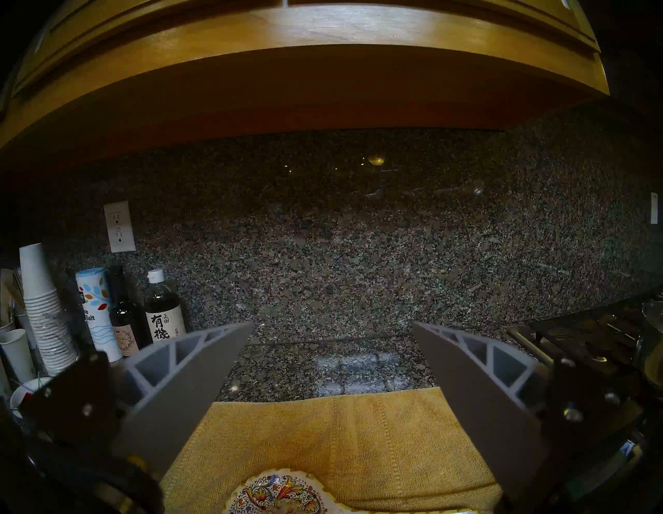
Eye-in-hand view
farther object (point (372,342) | point (231,340)) - Point (372,342)
distance point (372,342) to point (350,267) - 17.9 cm
camera depth of point (192,231) - 51.0 cm
